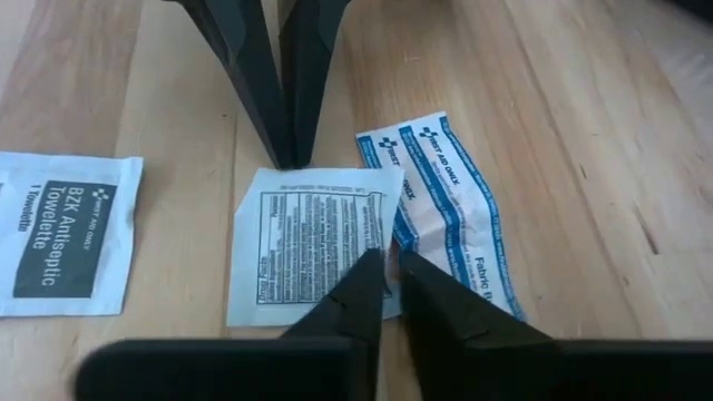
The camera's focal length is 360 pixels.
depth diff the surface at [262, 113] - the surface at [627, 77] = -0.034 m.
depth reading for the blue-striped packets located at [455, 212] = 0.120 m.
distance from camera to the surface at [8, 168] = 0.120 m.
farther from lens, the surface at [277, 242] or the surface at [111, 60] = The surface at [111, 60].
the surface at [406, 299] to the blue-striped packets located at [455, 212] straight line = 0.038 m.
